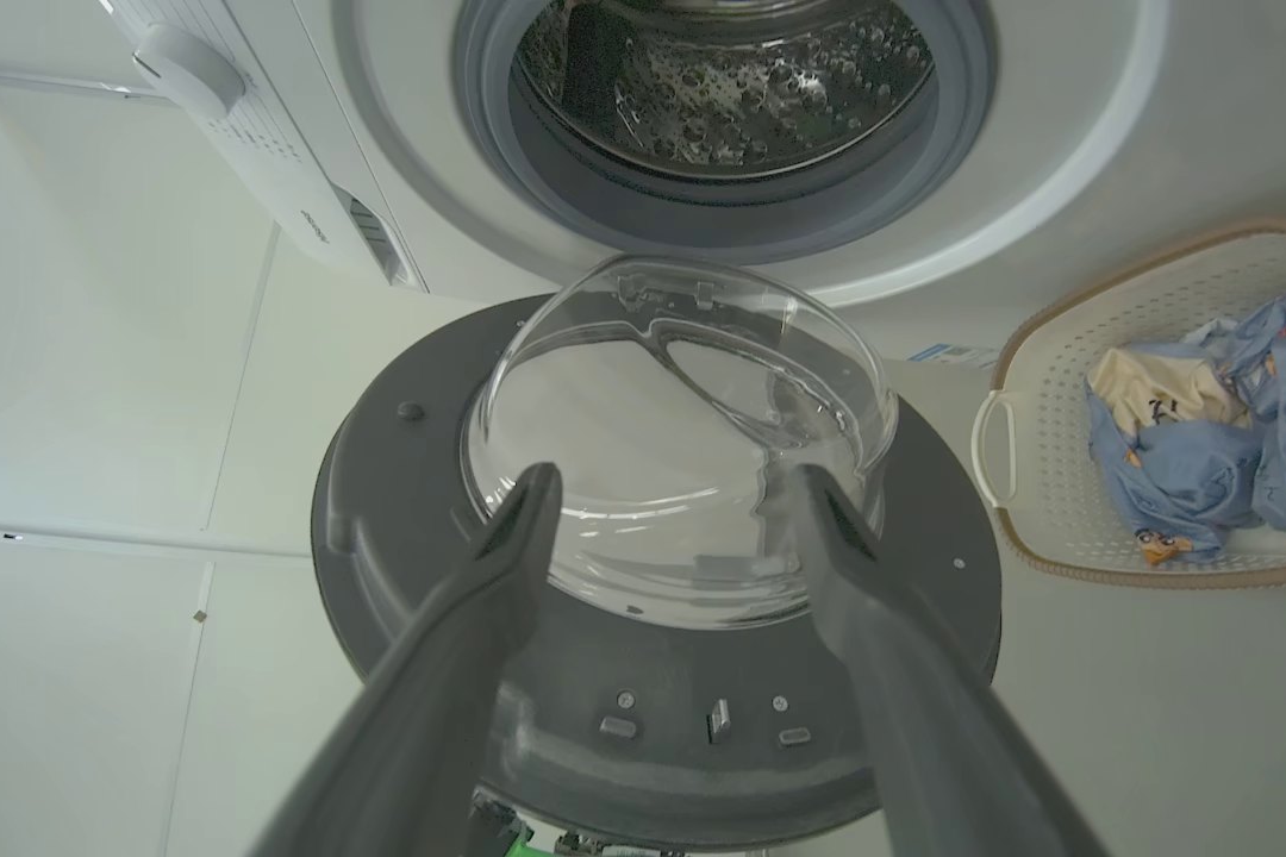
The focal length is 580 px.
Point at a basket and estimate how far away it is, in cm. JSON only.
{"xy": [1208, 281], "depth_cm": 37.9}
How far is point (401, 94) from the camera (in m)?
0.35
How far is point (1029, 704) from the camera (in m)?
0.62
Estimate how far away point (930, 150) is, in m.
0.35
